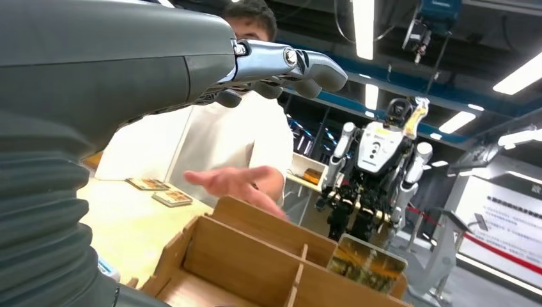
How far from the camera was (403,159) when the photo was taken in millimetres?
2216

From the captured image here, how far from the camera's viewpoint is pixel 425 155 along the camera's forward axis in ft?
6.686
